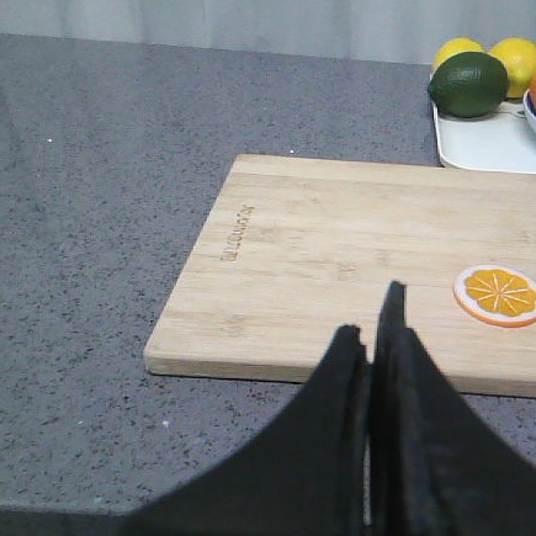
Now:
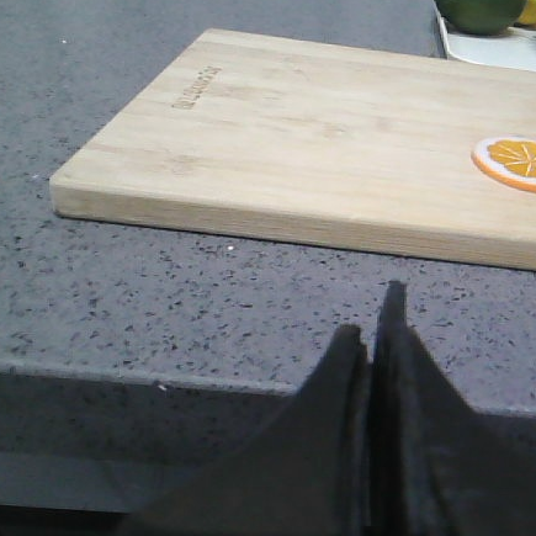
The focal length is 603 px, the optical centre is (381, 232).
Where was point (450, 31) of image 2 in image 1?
[443, 117]
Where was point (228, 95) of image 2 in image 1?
[262, 239]
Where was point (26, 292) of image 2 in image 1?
[140, 448]
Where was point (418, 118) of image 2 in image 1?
[412, 248]
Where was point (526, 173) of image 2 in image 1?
[494, 307]
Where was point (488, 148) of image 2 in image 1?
[466, 282]
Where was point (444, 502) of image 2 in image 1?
on the gripper
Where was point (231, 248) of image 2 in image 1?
[274, 392]
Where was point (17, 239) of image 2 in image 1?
[126, 399]
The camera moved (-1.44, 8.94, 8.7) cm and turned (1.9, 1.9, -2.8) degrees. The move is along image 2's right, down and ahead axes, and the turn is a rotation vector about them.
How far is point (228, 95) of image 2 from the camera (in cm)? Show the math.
In image 1: (262, 239)
Lens distortion: small
Corrected for the turn = (262, 239) rotated by (-1.9, -1.9, 2.8) degrees = (240, 253)
Parallax in y = 253 − 95 = 158 px
Pixels from centre = 253 − 232 = 21 px
Depth = (focal length × move down − pixels from centre × move ahead) ÷ parallax = (603 × 8.94 − 21 × 8.7) ÷ 158 = (5390.82 − 182.7) ÷ 158 = 5208.12 ÷ 158 = 33.0 cm
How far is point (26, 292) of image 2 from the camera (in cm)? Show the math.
In image 1: (140, 448)
Lens distortion: small
Corrected for the turn = (140, 448) rotated by (-1.9, -1.9, 2.8) degrees = (102, 461)
Parallax in y = 461 − 292 = 169 px
Pixels from centre = 461 − 232 = 229 px
Depth = (focal length × move down − pixels from centre × move ahead) ÷ parallax = (603 × 8.94 − 229 × 8.7) ÷ 169 = (5390.82 − 1992.3) ÷ 169 = 3398.52 ÷ 169 = 20.1 cm
